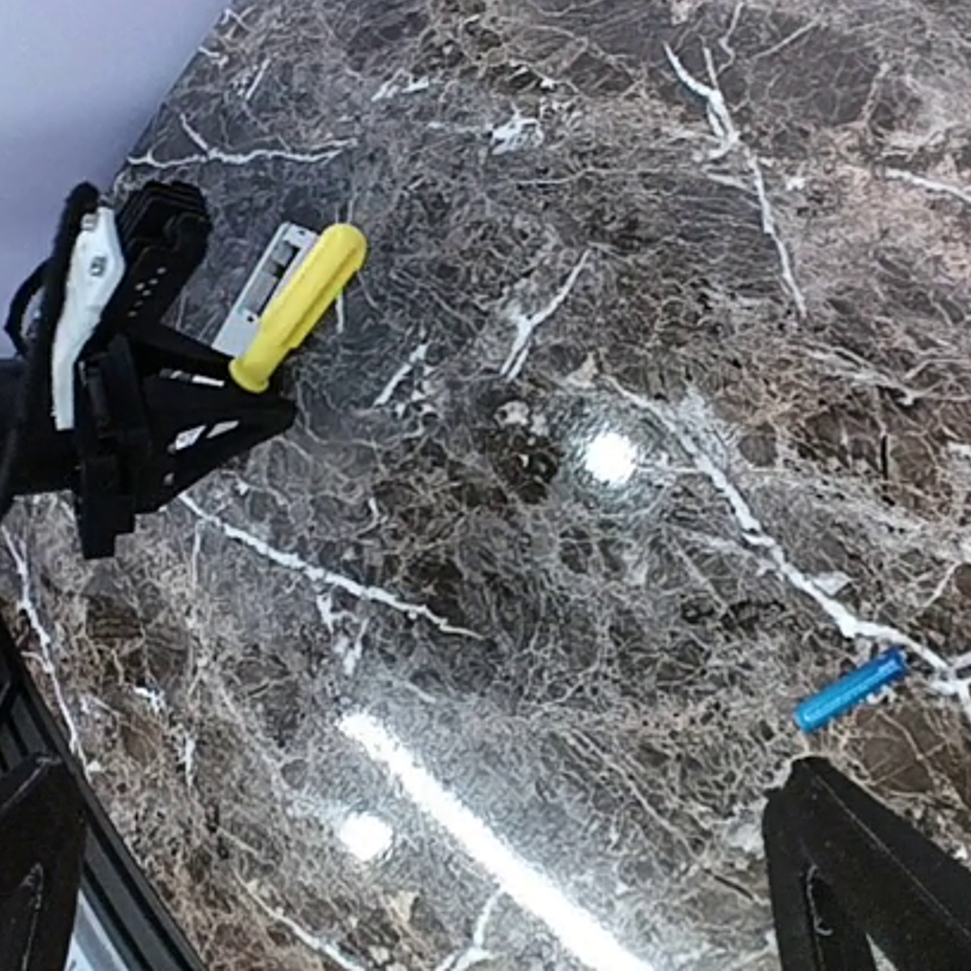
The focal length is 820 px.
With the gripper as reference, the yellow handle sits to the left.
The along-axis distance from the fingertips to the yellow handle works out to ten inches.
